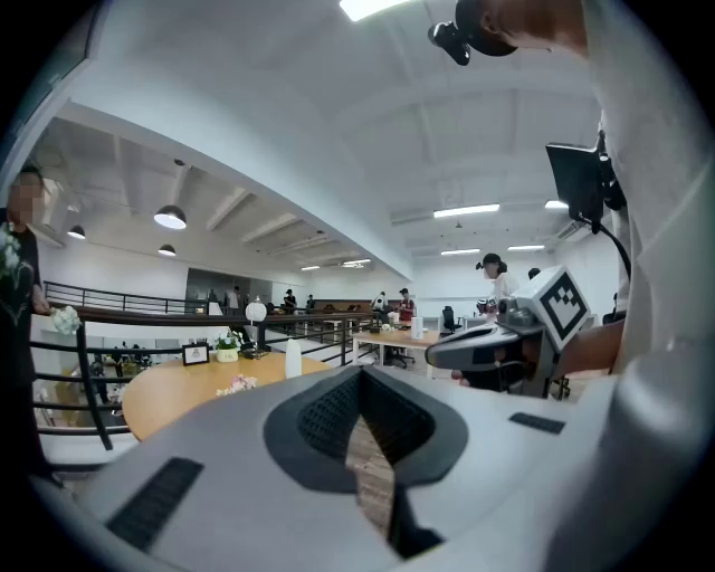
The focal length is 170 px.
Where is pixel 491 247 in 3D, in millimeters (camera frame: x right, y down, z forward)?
(4541, -1296, 4778)

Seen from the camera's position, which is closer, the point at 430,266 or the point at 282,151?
the point at 282,151

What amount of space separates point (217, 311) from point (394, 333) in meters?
5.238

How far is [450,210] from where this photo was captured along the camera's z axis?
260.5cm

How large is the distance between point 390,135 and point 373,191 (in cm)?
134.5

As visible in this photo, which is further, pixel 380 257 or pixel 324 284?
pixel 324 284

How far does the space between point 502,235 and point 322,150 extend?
5.569 m

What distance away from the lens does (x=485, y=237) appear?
4541 millimetres

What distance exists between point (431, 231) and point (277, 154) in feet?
14.806

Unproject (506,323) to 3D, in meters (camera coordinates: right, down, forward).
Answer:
(0.179, 0.045, 0.160)

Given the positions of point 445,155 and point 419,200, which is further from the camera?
point 419,200

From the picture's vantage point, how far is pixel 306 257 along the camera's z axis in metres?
6.742

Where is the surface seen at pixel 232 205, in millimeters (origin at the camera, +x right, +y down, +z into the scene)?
(-3204, -2085, 3535)

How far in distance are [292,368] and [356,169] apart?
10.791 ft

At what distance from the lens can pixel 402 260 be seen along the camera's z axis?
16.700 ft

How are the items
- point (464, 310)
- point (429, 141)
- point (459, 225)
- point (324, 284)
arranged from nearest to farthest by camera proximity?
point (429, 141), point (459, 225), point (464, 310), point (324, 284)

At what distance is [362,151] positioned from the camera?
94.96 inches

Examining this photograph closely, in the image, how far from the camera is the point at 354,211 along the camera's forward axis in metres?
2.678

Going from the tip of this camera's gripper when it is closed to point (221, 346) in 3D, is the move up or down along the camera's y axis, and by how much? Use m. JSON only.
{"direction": "down", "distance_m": 0.287}

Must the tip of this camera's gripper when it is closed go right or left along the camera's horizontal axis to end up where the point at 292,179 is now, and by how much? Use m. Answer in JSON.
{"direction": "left", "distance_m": 0.692}

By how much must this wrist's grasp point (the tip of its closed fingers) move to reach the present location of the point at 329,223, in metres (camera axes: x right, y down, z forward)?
(-0.363, -0.833, 1.933)

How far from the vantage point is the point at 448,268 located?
5.598 m

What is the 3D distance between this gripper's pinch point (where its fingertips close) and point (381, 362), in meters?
2.846

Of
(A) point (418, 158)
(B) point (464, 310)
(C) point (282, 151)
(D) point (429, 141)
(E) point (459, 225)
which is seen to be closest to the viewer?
(C) point (282, 151)

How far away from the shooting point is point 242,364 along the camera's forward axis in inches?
31.02

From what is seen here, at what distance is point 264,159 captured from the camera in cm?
124.2

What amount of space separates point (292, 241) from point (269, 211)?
66.97 inches
